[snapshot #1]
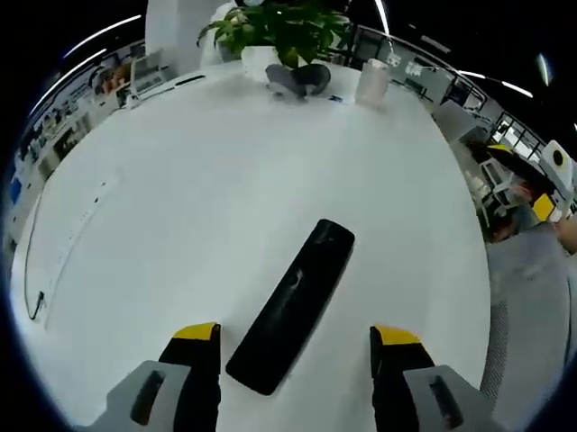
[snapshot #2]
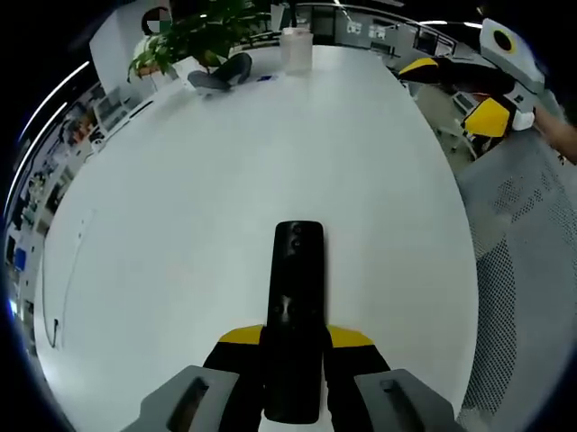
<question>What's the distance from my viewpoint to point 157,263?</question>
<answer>6.0 in</answer>
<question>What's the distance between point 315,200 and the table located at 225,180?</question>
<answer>4.0 in</answer>
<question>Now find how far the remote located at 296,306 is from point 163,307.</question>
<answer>5.0 in</answer>
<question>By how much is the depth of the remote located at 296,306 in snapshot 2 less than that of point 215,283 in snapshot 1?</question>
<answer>1.3 in</answer>
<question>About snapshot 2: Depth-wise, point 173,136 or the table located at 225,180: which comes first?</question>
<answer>the table located at 225,180</answer>
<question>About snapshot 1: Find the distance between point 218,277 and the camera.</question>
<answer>5.8 in</answer>
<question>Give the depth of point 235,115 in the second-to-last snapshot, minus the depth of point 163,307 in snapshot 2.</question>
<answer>6.1 in</answer>
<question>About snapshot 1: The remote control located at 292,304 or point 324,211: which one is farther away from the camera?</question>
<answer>point 324,211</answer>
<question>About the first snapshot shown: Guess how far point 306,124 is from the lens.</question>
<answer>11.5 in</answer>
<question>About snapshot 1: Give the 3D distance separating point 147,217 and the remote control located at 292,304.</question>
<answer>7.1 in</answer>
